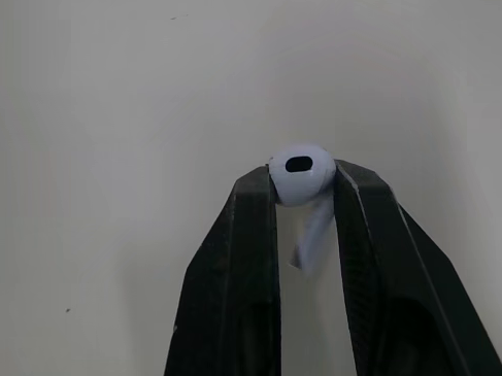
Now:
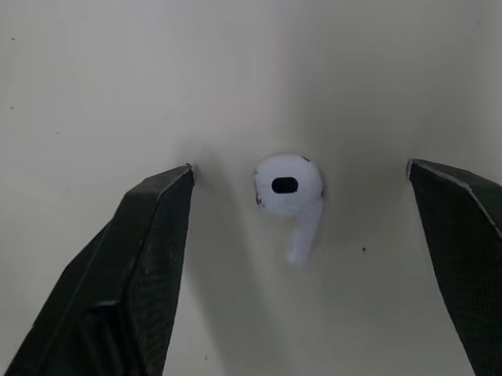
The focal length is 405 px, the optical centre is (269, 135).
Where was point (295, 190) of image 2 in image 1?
moved
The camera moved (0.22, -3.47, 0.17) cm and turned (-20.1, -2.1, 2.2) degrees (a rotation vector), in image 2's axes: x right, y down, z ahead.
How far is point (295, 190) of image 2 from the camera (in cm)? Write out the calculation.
Match in image 1: it moved, so can't triangulate
Estimated depth ≈ 9.9 cm
